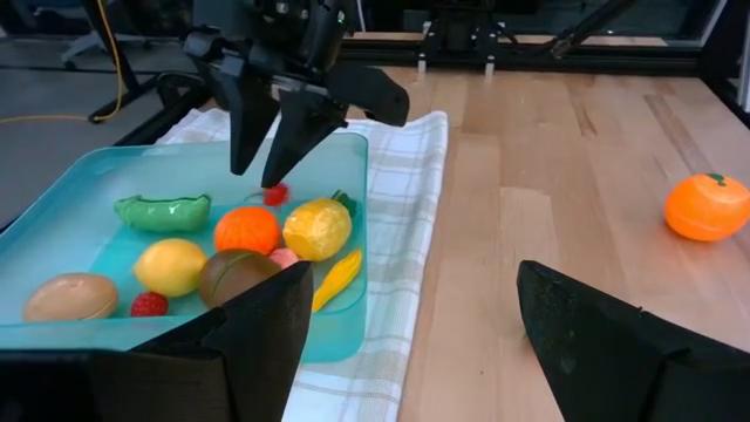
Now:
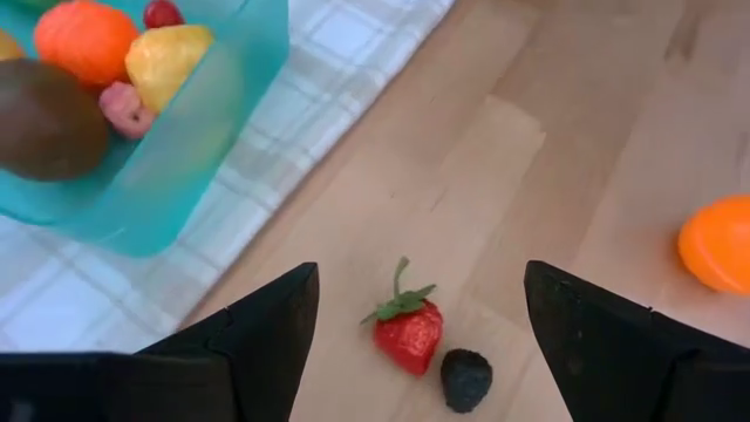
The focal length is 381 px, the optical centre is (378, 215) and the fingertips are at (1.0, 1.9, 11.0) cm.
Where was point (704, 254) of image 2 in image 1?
[687, 220]
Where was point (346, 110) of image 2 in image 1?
[426, 220]
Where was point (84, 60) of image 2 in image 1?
[256, 241]
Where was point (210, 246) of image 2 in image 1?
[393, 329]
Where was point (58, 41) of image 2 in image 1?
[240, 234]
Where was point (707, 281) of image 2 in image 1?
[699, 238]
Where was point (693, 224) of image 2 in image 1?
[668, 207]
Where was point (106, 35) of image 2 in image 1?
[263, 223]
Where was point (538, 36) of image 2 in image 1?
[506, 148]
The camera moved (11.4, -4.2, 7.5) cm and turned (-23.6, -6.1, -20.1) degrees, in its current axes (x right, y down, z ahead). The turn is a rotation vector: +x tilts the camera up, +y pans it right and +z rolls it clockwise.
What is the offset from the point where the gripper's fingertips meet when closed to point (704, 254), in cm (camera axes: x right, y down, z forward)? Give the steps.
Same point in image 1: (687, 220)
Lens distortion: small
Without the rotation = (687, 220) rotated by (23.6, 6.1, 20.1) degrees = (773, 183)
Parallax in y = 183 - 254 = -71 px
Pixels from centre = 183 - 215 = -32 px
Depth = (focal length · move down - pixels from centre · move ahead) / parallax = (381 · (-4.2) - (-32) · 7.5) / (-71) = (-1600.2 - (-240)) / (-71) = -1360.2 / (-71) = 19.2 cm
Right of the camera ≈ 16.7 cm
Down from the camera ≈ 2.0 cm
From the fingertips = (right, down, depth) - fingertips = (16.7, 2.0, 19.2) - (1.0, 1.9, 11.0) = (15.7, 0.1, 8.2) cm
Between the fingers? no
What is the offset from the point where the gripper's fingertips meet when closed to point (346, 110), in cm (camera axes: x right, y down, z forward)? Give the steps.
Same point in image 1: (426, 220)
Lens distortion: small
Without the rotation = (426, 220) rotated by (23.6, 6.1, 20.1) degrees = (497, 83)
Parallax in x = 497 - 346 = 151 px
Pixels from centre = 497 - 378 = 119 px
Depth = (focal length · move right - pixels from centre · move ahead) / parallax = (381 · 11.4 - 119 · 7.5) / 151 = (4343.4 - 892.5) / 151 = 3450.9 / 151 = 22.9 cm
Right of the camera = (x - centre x) · depth / focal length = (346 - 378) · 22.9 / 381 = -1.9 cm
Down from the camera = (y - centre y) · depth / focal length = (110 - 215) · 22.9 / 381 = -6.3 cm
From the fingertips = (right, down, depth) - fingertips = (-1.9, -6.3, 22.9) - (1.0, 1.9, 11.0) = (-2.9, -8.2, 11.9) cm
Between the fingers? no
